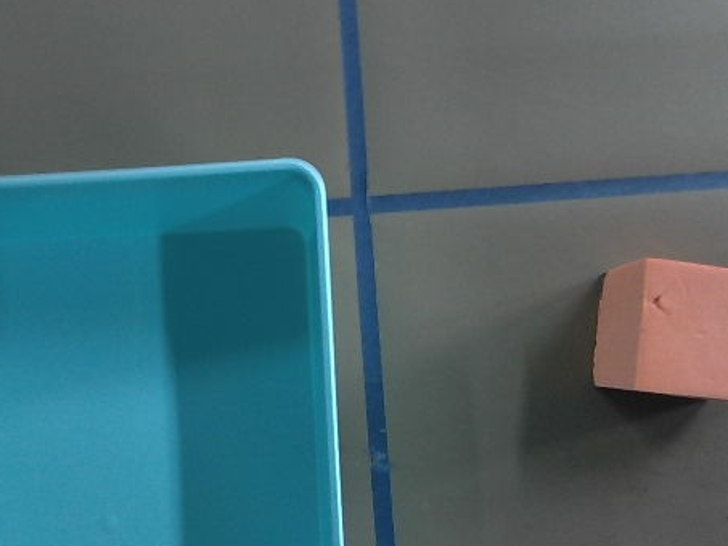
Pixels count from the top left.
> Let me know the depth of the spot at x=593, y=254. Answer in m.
about 0.406 metres
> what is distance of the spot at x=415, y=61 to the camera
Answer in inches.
about 16.2 inches
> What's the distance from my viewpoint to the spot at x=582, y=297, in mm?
about 404 millimetres
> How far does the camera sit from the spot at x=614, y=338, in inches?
about 14.7 inches
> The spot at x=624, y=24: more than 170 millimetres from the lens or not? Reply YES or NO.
YES
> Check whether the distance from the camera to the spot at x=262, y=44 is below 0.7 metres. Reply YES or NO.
YES
